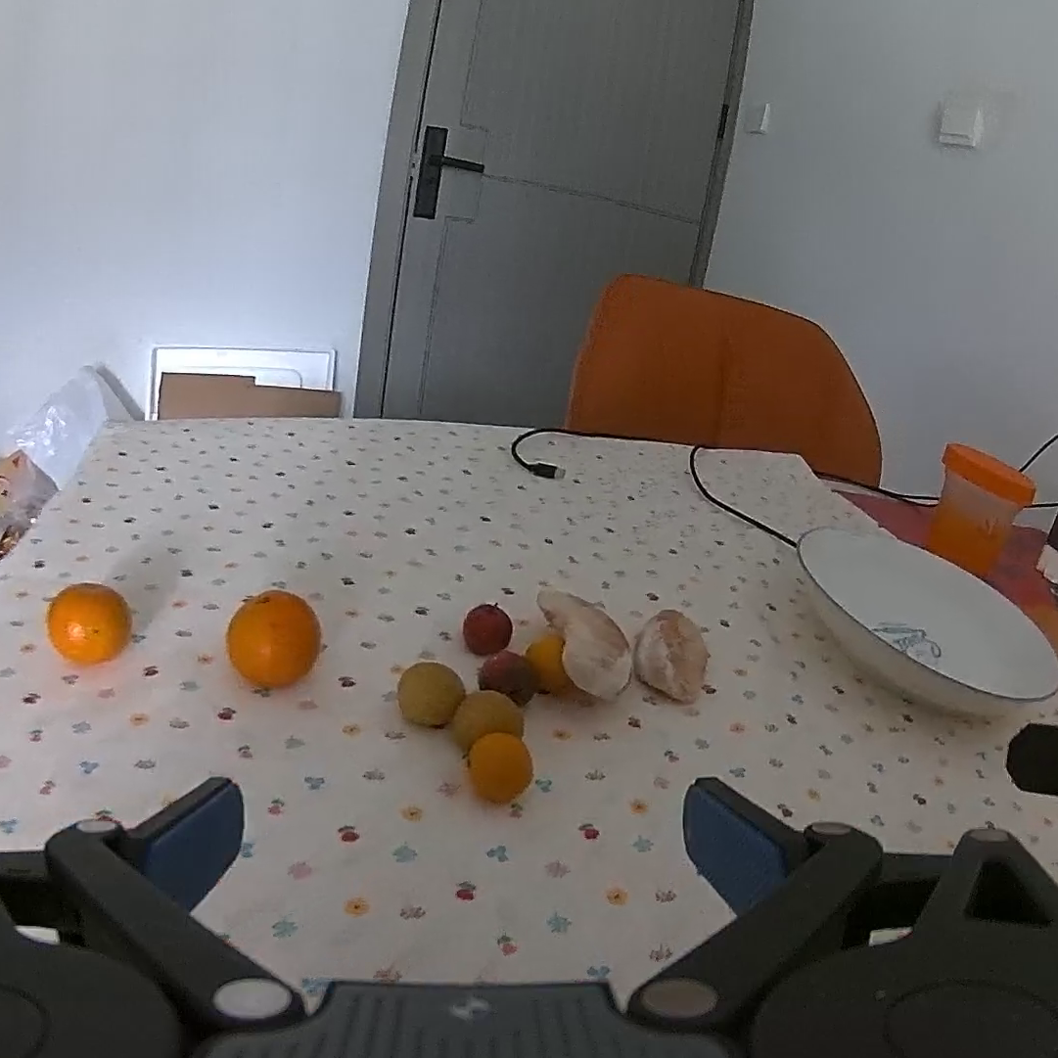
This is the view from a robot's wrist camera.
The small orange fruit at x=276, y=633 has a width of 1.6 in.
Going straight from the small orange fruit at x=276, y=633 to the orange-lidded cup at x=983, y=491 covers 24.0 in.
